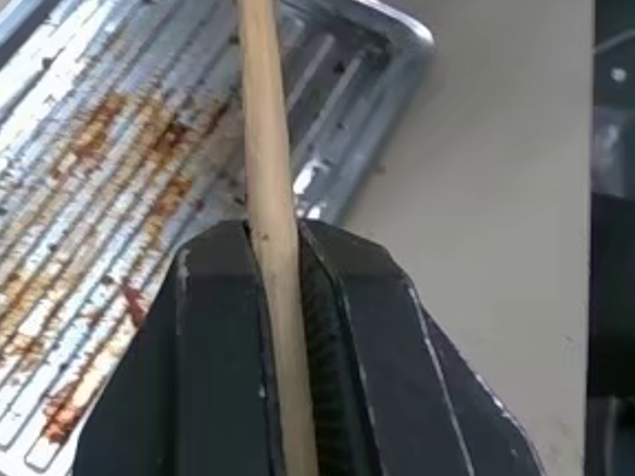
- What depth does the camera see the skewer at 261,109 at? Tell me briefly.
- Looks like 109 millimetres.
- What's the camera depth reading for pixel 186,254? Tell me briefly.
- The depth is 83 millimetres.
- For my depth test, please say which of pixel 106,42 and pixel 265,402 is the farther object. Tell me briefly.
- The more distant is pixel 106,42.
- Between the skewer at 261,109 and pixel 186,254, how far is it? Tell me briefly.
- The distance is about 32 millimetres.
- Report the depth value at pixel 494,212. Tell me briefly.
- It's roughly 285 millimetres from the lens.
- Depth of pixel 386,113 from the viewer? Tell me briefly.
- About 302 millimetres from the camera.
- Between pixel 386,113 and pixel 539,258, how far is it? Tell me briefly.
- That's roughly 70 millimetres.
